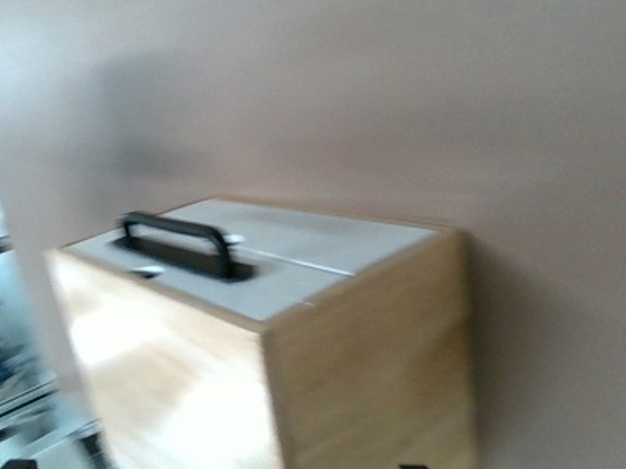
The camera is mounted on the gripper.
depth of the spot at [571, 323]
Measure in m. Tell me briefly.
In this image, the depth of the spot at [571, 323] is roughly 0.436 meters.

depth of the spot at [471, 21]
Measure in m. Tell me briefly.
In this image, the depth of the spot at [471, 21] is roughly 0.418 meters.

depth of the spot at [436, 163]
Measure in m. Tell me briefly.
In this image, the depth of the spot at [436, 163] is roughly 0.476 meters.

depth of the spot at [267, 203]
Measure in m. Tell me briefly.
In this image, the depth of the spot at [267, 203] is roughly 0.652 meters.

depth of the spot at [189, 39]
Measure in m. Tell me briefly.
In this image, the depth of the spot at [189, 39] is roughly 0.663 meters.

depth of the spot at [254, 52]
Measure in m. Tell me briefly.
In this image, the depth of the spot at [254, 52] is roughly 0.591 meters.

